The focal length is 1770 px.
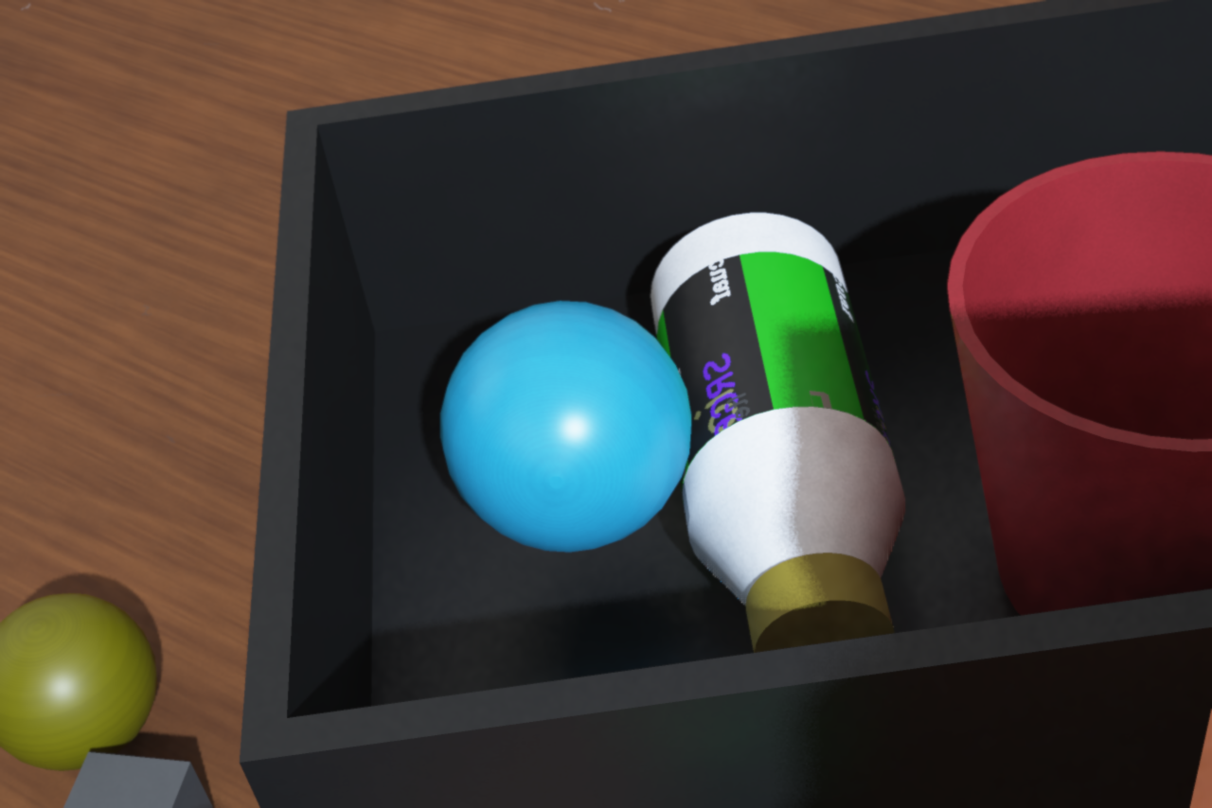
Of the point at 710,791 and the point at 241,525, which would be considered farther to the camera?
the point at 241,525

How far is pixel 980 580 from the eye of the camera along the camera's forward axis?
414mm

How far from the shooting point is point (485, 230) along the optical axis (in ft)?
1.569

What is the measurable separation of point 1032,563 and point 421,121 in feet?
0.621

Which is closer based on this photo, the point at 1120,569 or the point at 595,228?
the point at 1120,569

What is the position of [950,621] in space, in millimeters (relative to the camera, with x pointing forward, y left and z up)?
(406, -79, -50)

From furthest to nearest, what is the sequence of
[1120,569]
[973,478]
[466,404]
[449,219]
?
[449,219] → [973,478] → [466,404] → [1120,569]

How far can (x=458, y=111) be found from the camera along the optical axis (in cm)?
45.1

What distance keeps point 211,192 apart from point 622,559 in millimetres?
212

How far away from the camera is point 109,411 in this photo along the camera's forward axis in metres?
0.494

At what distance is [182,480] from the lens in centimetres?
47.1

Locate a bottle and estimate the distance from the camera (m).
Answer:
(780, 430), 0.387 m

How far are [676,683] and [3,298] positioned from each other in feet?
1.002

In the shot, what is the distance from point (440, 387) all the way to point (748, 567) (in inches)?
5.15

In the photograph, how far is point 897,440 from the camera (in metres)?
0.448

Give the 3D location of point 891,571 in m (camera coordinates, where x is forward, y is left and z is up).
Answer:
(0.418, -0.068, -0.040)

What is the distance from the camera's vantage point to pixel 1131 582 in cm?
36.2

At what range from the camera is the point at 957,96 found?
0.461 m
